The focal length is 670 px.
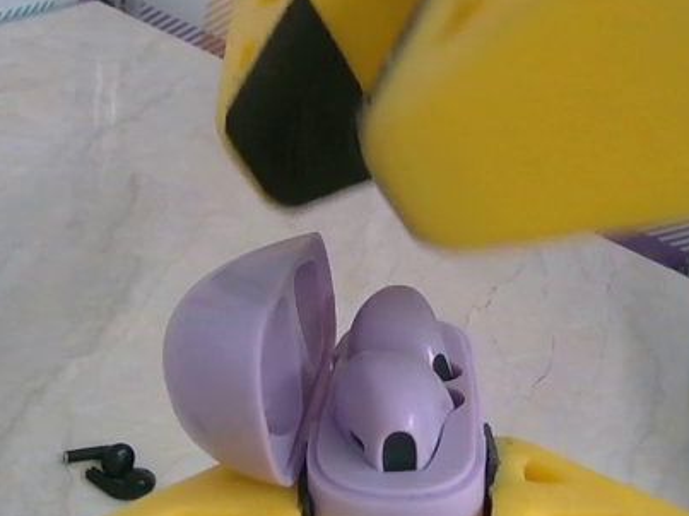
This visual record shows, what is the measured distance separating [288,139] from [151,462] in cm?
30.5

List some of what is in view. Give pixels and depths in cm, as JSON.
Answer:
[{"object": "lavender case", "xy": [387, 508], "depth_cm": 6.6}, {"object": "table", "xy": [11, 209], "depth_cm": 46.8}, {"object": "lavender bud", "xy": [395, 388], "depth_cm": 7.1}, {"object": "black bud", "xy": [110, 465], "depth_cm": 33.5}]

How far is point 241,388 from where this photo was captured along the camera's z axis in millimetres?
67

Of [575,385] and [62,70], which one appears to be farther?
[62,70]

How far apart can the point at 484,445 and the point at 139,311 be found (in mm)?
380

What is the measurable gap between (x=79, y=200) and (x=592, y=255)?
1.442 feet

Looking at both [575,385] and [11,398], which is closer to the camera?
[11,398]

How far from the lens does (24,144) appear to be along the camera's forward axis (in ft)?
1.727

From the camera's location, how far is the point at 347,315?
46.7cm

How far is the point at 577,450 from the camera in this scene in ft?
1.390

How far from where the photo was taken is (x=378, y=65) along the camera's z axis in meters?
0.090

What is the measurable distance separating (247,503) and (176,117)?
1.912 feet

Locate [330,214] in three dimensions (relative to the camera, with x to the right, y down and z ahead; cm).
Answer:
(-1.0, -3.6, 55.6)

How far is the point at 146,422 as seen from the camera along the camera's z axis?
0.367 meters

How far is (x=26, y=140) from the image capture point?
20.88 inches

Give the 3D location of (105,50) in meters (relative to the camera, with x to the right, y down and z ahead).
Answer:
(-0.238, -0.207, 0.677)

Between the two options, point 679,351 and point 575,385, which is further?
point 679,351

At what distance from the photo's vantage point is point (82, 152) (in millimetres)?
537
